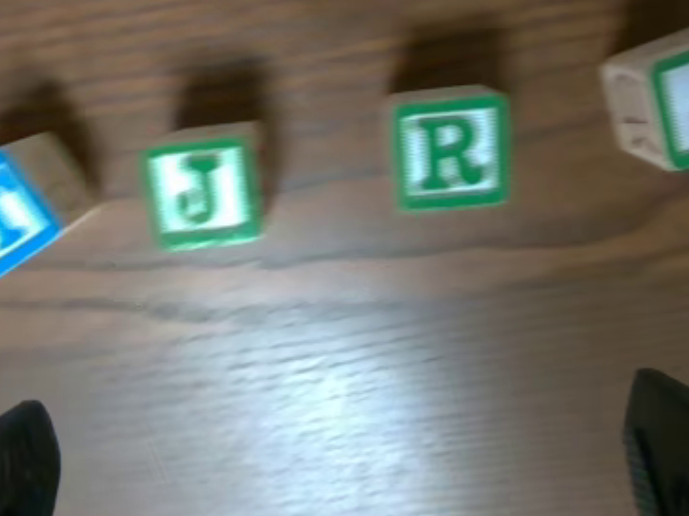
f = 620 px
### Suppose someone rolled the cube near (14, 200) directly at the green-faced block near (452, 120). Would it head toward the right or left of the photo?
A: left B: right
B

### After a horizontal flip of the picture, would the cube near (14, 200) sit further to the left or right than the green-faced block near (452, 120)?
A: right B: left
A

